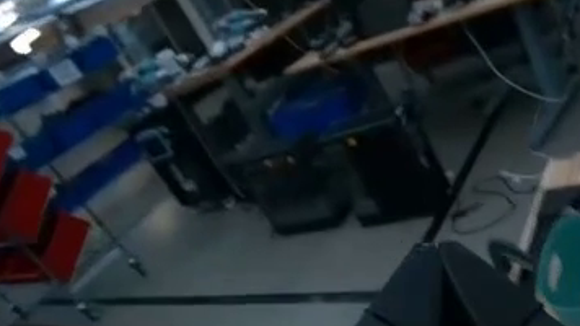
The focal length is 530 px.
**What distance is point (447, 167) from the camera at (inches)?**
It's roughly 106in from the lens.

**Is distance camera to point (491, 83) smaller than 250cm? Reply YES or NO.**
NO

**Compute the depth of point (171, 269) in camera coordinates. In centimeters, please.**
Close to 360cm.

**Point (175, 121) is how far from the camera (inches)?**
Estimated at 153in.

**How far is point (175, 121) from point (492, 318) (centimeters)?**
approx 391cm

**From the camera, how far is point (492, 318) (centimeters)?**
I'd say 7cm.

